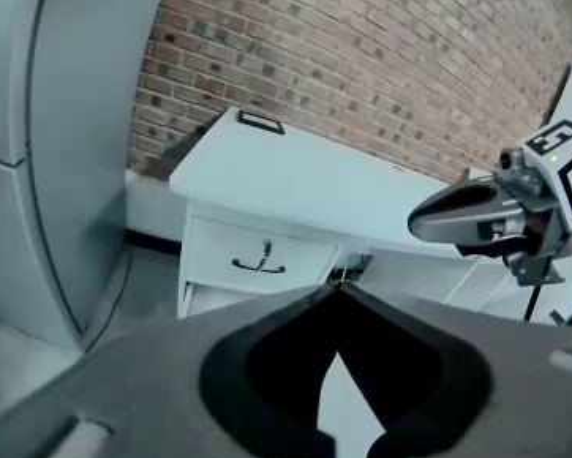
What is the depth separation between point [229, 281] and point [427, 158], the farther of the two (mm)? 452 mm
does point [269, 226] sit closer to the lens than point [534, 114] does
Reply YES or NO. YES
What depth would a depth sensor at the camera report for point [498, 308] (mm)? 1156 mm
